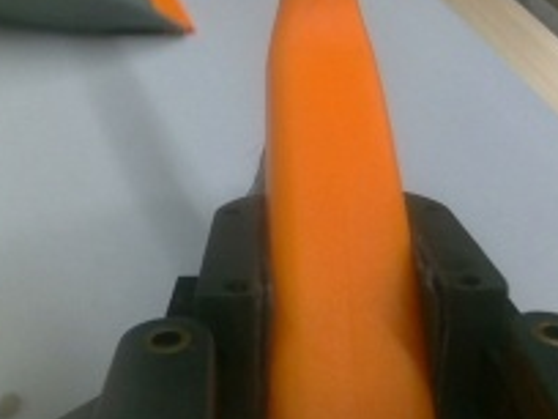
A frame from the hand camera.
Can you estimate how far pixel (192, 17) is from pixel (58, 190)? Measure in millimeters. approximately 115 millimeters
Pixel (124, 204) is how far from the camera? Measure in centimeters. approximately 18.6 centimeters
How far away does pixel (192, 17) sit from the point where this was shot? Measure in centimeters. approximately 26.2 centimeters
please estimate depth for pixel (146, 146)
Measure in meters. approximately 0.204 meters
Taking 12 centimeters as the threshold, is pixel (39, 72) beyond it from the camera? yes
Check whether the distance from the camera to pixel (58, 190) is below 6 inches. no
